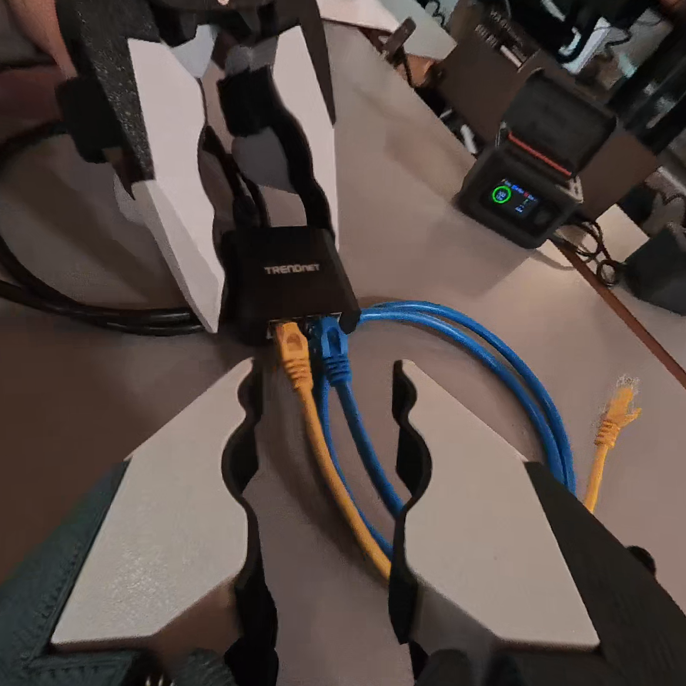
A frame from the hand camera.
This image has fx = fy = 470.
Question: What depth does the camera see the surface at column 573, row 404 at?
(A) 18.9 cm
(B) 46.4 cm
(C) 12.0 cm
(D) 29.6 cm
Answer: D

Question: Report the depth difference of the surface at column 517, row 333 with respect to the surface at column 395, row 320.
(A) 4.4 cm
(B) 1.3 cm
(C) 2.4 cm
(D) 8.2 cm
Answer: A

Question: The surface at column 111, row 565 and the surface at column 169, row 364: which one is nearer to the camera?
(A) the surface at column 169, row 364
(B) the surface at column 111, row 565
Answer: B

